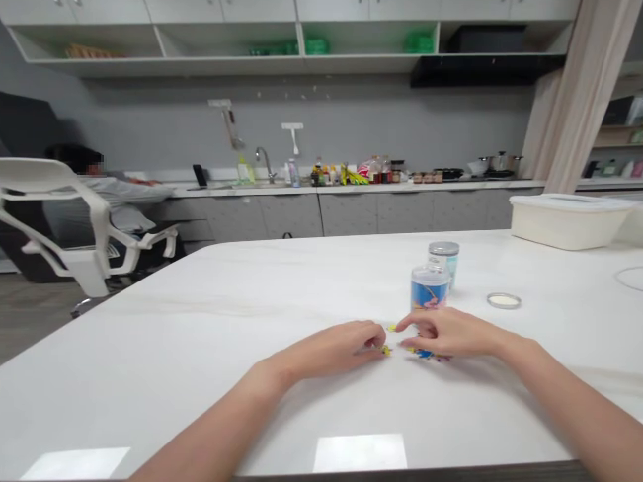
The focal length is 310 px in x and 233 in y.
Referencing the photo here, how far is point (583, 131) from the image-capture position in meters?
1.801

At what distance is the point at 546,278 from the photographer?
1.813 ft

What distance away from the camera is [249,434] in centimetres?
24.0

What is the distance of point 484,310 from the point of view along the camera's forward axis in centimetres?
45.7

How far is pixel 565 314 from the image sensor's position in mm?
417

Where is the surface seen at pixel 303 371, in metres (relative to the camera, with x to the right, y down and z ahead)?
(-0.019, 0.179, 0.301)

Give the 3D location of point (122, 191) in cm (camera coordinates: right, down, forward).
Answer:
(-117.3, -37.1, 219.6)

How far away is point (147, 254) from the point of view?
6.708 ft

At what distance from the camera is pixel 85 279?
1907 millimetres

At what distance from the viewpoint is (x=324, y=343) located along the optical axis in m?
0.331

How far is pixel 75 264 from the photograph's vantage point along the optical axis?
1.871 meters

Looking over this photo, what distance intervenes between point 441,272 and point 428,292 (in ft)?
0.145

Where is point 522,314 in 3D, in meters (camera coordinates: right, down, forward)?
(0.325, 0.155, 0.434)

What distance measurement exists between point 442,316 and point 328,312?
0.687 feet
